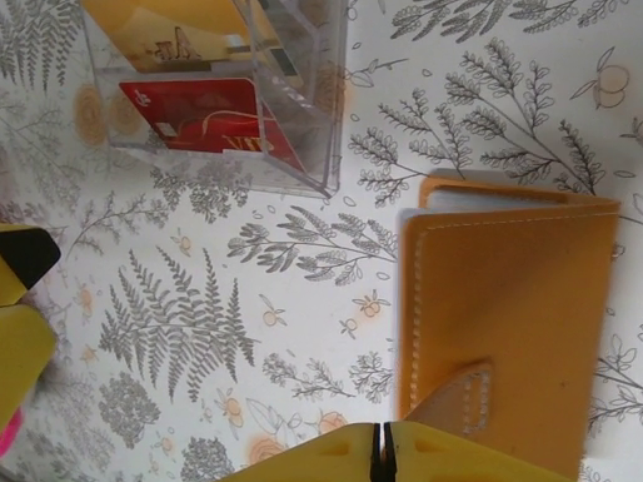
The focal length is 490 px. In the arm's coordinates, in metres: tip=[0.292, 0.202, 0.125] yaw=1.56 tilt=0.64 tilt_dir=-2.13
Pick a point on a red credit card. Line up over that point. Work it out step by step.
Red credit card: pixel (199, 114)
Spot straight below the gripper: (447, 390)
Offset right in the picture ≈ -0.135 m
Offset up in the picture ≈ 0.084 m
Picture right, in the arm's axes = (cos(yaw), sin(yaw)) = (cos(1.56), sin(1.56)) = (0.011, 1.000)
Picture up, in the arm's axes = (-sin(yaw), cos(yaw)) = (-1.000, 0.011)
Move = offset right × picture right + offset up × picture up = -0.135 × (0.011, 1.000) + 0.084 × (-1.000, 0.011) = (-0.085, -0.134) m
Target = tip + move = (0.292, 0.202) + (-0.085, -0.134) = (0.207, 0.068) m
Length of the move = √((-0.085)² + (-0.134)²) = 0.159 m
Lined up before moving (within 0.02 m)? 0.159 ≥ 0.02, so no
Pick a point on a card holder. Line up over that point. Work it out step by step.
Card holder: pixel (504, 288)
Spot straight below the gripper: (447, 390)
Offset right in the picture ≈ 0.008 m
Offset up in the picture ≈ 0.022 m
Picture right, in the arm's axes = (cos(yaw), sin(yaw)) = (cos(1.56), sin(1.56)) = (0.011, 1.000)
Picture up, in the arm's axes = (-sin(yaw), cos(yaw)) = (-1.000, 0.011)
Move = offset right × picture right + offset up × picture up = 0.008 × (0.011, 1.000) + 0.022 × (-1.000, 0.011) = (-0.022, 0.008) m
Target = tip + move = (0.292, 0.202) + (-0.022, 0.008) = (0.270, 0.210) m
Length of the move = √((-0.022)² + 0.008²) = 0.023 m
Lined up before moving (within 0.02 m)? 0.023 ≥ 0.02, so no
